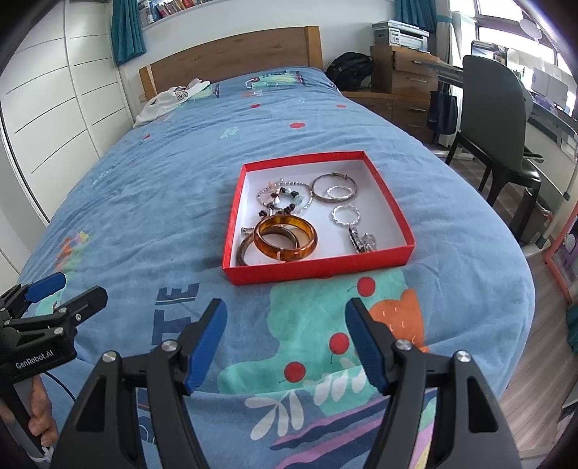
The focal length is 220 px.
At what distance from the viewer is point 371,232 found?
10.47 inches

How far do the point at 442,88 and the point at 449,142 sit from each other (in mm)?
469

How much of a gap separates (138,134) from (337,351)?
53.38 inches

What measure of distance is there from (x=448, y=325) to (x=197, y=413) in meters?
0.259

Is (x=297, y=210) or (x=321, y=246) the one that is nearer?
(x=321, y=246)

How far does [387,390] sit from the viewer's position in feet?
0.192

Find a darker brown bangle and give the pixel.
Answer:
(246,253)

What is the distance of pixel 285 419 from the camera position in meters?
0.136

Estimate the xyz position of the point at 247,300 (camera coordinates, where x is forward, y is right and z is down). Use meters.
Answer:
(0.226, -0.040, 0.061)

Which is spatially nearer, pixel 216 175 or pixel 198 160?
pixel 216 175

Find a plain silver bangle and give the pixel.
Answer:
[334, 188]

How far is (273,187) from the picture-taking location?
1.144ft

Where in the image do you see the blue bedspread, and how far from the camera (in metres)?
[173,202], 0.361 metres

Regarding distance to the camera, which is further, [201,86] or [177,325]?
[201,86]

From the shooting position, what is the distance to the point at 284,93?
0.932 m

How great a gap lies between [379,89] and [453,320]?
1.897 meters

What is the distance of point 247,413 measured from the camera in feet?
0.482

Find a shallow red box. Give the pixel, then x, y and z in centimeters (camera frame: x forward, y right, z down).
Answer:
[390,202], at (25.6, 13.3, -5.1)

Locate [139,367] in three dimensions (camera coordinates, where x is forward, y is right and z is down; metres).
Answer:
(0.060, -0.054, 0.047)

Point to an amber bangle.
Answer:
(285, 238)

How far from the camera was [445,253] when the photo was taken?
21.6 cm

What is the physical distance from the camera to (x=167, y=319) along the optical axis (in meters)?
0.218
